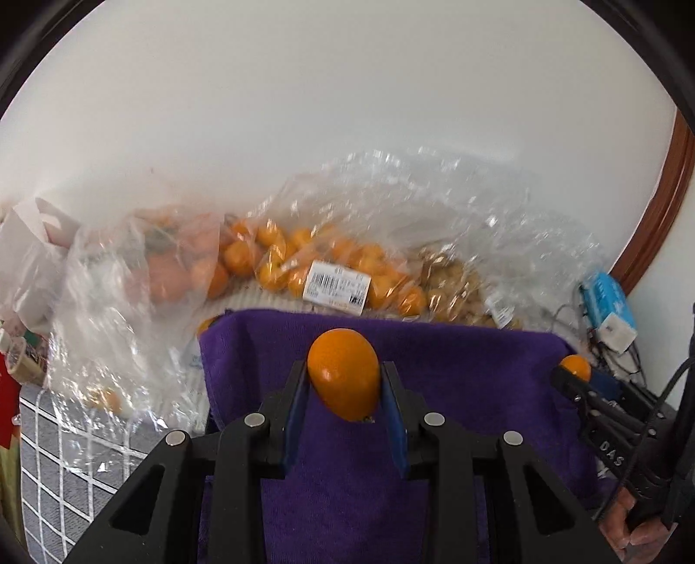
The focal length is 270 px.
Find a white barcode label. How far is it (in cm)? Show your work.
Location: (336, 286)
Edges: (307, 279), (366, 295)
Size in the image = √((366 − 307)² + (295 − 279)²) = 61 px
True size ≈ 5.6 cm
Depth = focal length × true size ÷ size in the image = 270 × 5.6 ÷ 61 = 24.8 cm
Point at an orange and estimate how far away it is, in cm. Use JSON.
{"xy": [341, 361], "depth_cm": 10.3}
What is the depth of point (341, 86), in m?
0.201
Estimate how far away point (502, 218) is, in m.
0.257
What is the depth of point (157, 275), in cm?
18.3
